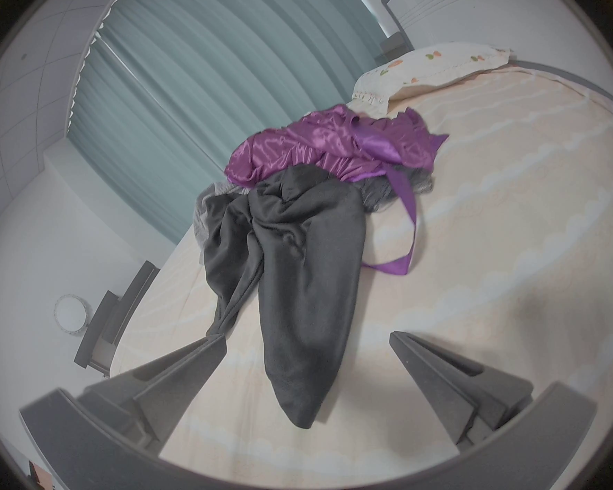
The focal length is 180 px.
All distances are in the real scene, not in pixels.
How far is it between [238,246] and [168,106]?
179.3 cm

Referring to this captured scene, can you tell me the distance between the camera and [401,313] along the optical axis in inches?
3.88

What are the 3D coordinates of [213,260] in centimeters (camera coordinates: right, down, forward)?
(-13.9, 2.2, 24.8)

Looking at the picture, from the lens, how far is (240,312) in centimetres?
19.2

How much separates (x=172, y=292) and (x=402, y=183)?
1.954ft

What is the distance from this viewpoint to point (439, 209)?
0.411 ft

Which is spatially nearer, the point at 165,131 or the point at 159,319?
the point at 159,319

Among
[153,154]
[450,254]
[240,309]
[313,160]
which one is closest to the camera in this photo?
[450,254]

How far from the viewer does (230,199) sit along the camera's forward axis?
296 mm

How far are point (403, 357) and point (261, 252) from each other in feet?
0.59

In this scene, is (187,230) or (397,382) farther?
(187,230)

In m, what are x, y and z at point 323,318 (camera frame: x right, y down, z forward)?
(0.012, 0.050, 0.117)

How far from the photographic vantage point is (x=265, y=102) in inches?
43.07

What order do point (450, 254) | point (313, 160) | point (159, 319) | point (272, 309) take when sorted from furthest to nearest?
point (159, 319)
point (313, 160)
point (272, 309)
point (450, 254)

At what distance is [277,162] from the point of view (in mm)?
304

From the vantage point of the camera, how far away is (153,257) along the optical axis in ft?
6.67

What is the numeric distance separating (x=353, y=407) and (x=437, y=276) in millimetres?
93

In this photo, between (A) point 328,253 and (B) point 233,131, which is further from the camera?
(B) point 233,131

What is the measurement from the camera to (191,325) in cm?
24.5

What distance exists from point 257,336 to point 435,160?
0.26m

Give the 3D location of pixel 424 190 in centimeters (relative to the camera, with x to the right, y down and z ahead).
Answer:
(10.8, -5.0, 14.3)

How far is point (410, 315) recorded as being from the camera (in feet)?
0.31

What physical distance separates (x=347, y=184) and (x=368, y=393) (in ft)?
0.67
